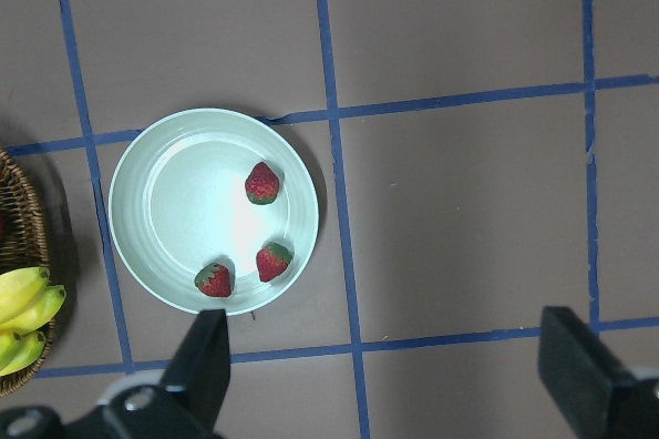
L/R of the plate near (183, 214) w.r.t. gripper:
left
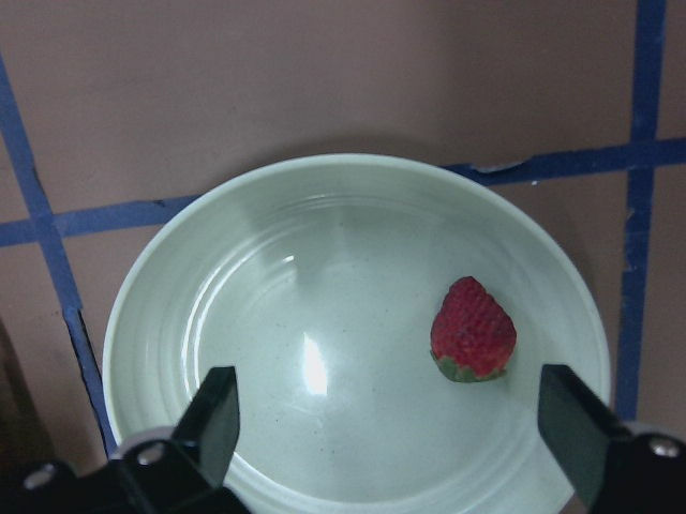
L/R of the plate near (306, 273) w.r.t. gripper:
left
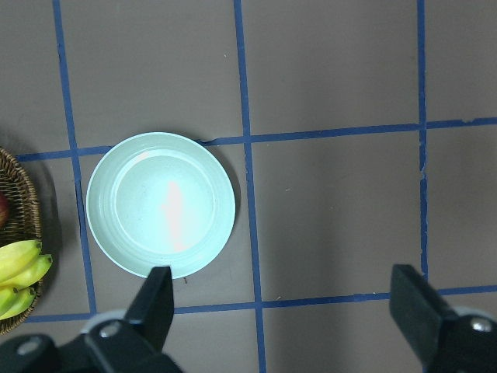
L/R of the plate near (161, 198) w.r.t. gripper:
left
